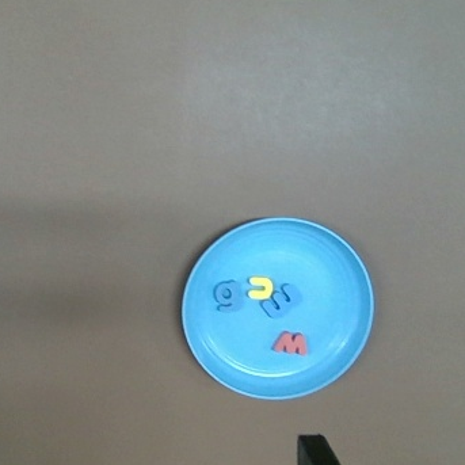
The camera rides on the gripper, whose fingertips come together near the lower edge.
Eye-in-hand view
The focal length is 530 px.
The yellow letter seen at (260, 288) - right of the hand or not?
Yep.
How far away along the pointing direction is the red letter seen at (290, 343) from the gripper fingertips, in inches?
Still 15 inches.
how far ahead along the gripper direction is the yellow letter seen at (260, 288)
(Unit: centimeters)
Around 39 centimeters forward.
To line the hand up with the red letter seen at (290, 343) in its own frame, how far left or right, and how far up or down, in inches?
Move the gripper 5 inches to the right and 3 inches down.
